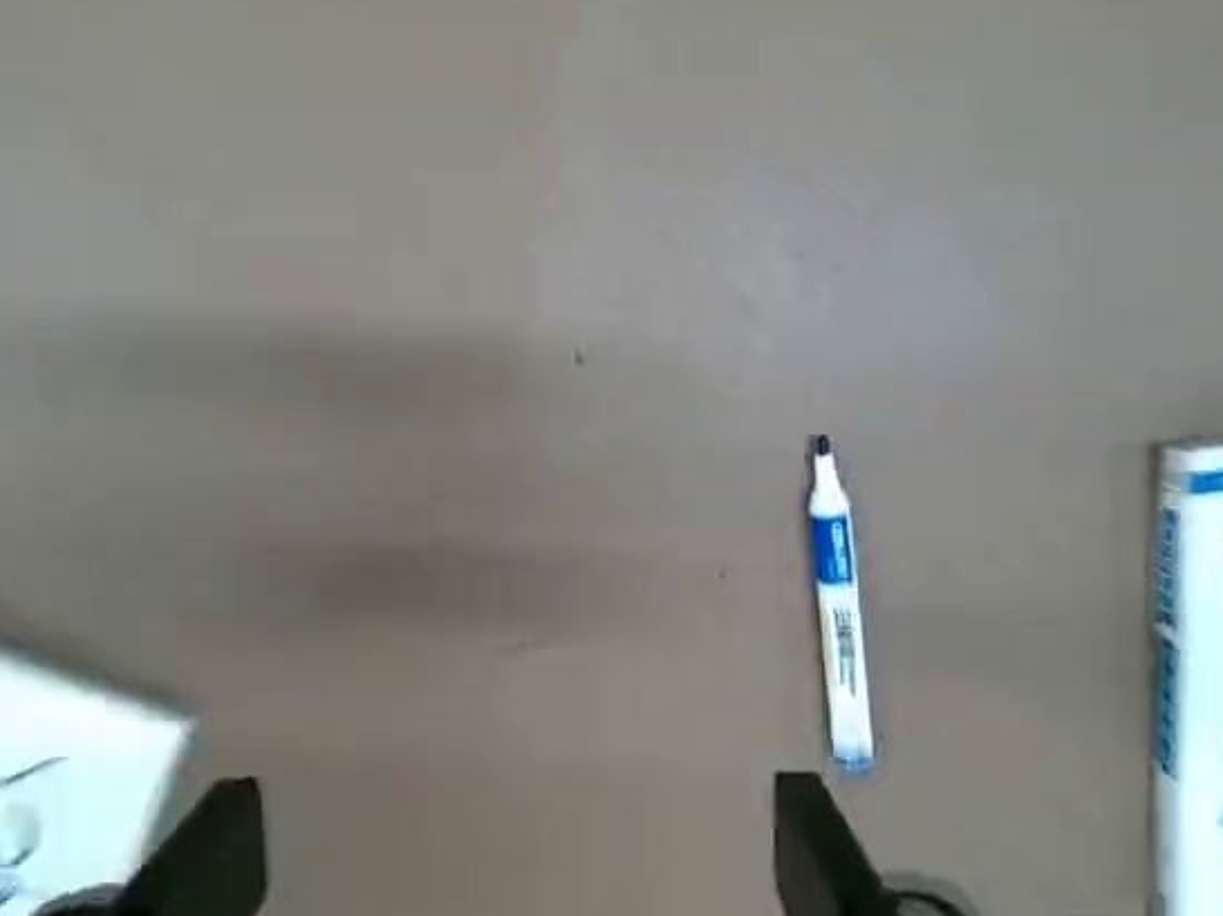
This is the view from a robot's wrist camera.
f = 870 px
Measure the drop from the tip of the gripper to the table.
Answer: To bring its tips level with the table, the hand must descend 19.3 centimetres.
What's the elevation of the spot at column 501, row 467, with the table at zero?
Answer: The spot at column 501, row 467 is 0.0 centimetres above the table.
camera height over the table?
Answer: The lens's height over the table is 33.8 centimetres.
